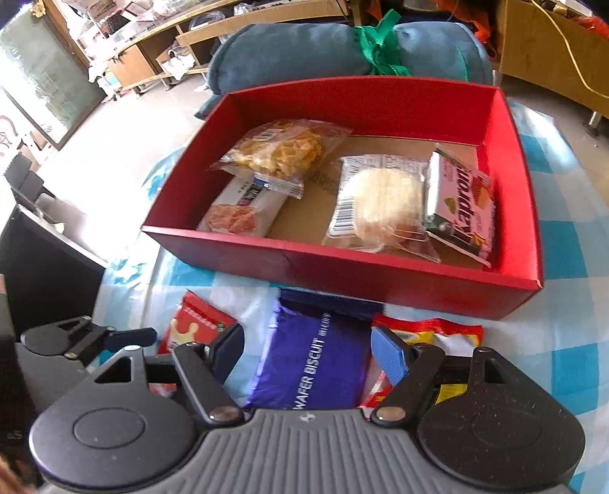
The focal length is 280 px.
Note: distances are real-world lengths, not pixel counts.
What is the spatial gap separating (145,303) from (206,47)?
1121mm

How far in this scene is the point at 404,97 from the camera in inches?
8.34

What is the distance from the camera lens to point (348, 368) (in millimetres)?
175

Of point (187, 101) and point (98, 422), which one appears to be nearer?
point (98, 422)

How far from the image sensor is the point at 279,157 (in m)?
0.22

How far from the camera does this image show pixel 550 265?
0.16 metres

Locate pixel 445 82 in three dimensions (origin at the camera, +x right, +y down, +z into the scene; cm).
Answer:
(11.7, -15.6, 18.3)

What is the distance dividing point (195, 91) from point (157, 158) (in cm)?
43.3

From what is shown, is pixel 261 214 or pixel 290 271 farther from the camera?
pixel 261 214

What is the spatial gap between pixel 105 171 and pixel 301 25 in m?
1.20

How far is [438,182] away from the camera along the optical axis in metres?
0.17

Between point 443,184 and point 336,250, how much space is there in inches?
3.75

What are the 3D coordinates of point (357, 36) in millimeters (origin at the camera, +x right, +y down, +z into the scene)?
(66, -298, 276)

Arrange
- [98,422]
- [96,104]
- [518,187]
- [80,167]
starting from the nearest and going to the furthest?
[98,422] < [518,187] < [80,167] < [96,104]

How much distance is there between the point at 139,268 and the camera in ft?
0.93

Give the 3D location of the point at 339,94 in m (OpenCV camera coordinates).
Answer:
(0.030, -0.160, 0.231)

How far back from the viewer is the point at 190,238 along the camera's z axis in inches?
7.24

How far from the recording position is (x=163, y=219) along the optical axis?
222 mm

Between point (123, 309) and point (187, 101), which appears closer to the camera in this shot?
point (123, 309)

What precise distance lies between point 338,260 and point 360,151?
158 millimetres

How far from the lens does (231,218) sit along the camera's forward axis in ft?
0.75

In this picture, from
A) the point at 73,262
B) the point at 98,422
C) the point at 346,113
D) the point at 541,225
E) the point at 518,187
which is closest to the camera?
the point at 98,422

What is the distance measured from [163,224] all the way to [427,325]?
223 mm
